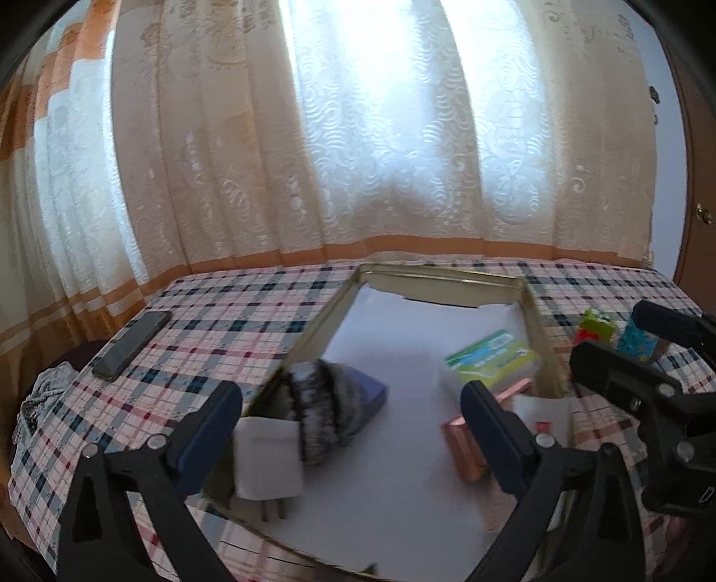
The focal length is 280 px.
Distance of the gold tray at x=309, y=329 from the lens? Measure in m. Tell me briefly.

Somewhere near 0.225m.

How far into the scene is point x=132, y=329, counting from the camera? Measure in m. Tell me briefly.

Its depth is about 0.342m.

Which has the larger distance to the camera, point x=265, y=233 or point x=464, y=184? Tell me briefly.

Probably point x=265, y=233.

